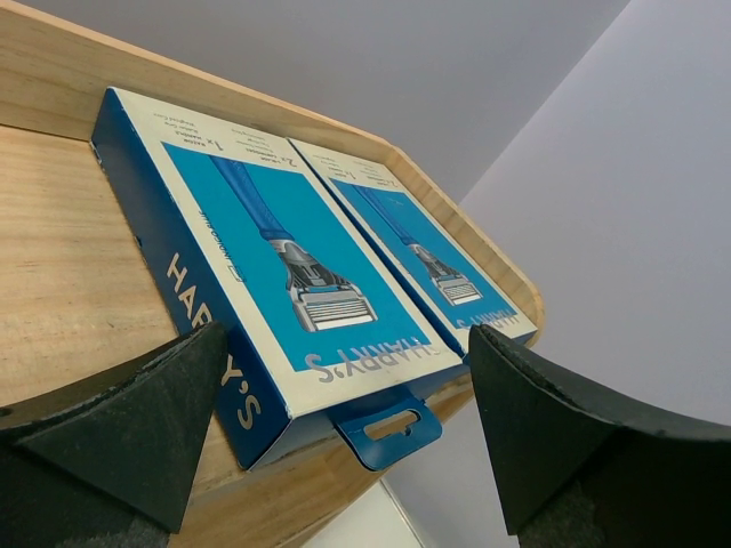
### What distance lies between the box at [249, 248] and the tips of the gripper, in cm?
6.4 cm away.

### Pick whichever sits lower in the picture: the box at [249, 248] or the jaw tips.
The jaw tips are lower in the picture.

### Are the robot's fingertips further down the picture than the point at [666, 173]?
Yes.

